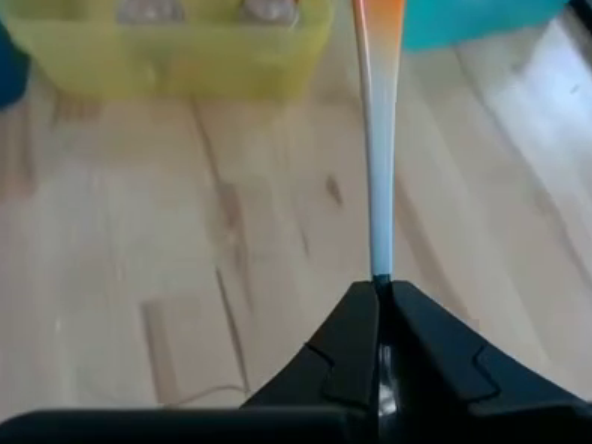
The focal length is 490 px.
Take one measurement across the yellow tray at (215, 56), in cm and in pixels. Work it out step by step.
Actual size: about 17.4 cm
Opposite edges: (6, 27), (329, 27)
Apparent size = 329 - 6 = 323 px
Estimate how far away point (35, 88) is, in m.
0.31
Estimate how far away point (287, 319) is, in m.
0.28
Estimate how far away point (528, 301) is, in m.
0.31
